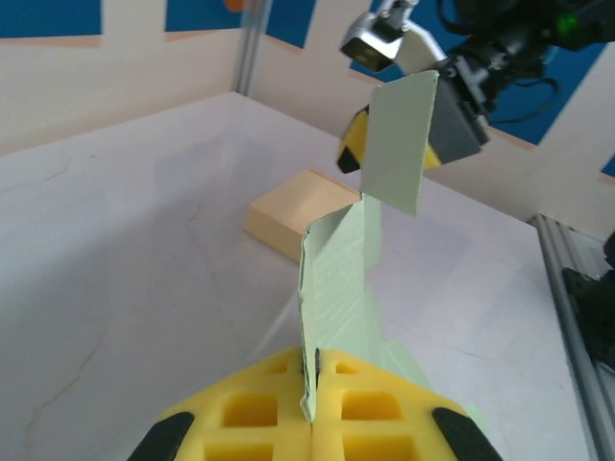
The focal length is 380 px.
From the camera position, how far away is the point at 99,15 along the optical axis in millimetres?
493

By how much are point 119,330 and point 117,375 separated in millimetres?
41

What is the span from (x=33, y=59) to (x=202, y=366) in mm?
410

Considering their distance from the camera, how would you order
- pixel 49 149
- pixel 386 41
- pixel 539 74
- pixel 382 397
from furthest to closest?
pixel 49 149 → pixel 539 74 → pixel 386 41 → pixel 382 397

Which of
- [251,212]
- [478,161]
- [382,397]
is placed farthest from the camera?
[478,161]

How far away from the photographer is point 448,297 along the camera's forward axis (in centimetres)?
48.1

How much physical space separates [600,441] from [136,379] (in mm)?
437

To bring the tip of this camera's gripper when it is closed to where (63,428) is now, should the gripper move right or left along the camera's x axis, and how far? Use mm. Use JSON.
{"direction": "left", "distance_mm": 162}

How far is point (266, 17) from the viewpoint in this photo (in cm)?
82.7

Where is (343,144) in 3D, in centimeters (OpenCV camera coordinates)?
(3.5, -8.4, 37.4)

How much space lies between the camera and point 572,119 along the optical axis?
2.336 feet

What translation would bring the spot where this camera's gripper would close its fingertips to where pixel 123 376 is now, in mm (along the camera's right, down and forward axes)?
(-142, 76, 192)

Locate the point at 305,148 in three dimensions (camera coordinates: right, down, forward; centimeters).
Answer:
(-0.6, -15.5, 71.8)

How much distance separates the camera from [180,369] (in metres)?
0.302

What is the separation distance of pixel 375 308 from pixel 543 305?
0.278 m

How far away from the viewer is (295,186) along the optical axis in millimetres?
505

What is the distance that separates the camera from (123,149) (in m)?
0.534

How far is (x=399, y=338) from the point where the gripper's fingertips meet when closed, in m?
0.329

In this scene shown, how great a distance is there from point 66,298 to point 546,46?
467 millimetres

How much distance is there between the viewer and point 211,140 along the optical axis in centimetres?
63.3

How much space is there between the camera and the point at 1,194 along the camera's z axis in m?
0.396

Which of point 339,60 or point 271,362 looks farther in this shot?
point 339,60

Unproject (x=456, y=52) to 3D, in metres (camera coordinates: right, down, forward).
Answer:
(0.126, -0.151, 0.318)

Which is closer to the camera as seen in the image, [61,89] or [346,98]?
[61,89]

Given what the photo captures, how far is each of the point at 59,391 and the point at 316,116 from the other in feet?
2.466

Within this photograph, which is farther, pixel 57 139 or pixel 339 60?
pixel 339 60

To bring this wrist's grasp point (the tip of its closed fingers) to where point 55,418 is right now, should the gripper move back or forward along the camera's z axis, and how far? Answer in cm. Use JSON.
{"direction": "forward", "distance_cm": 15.6}
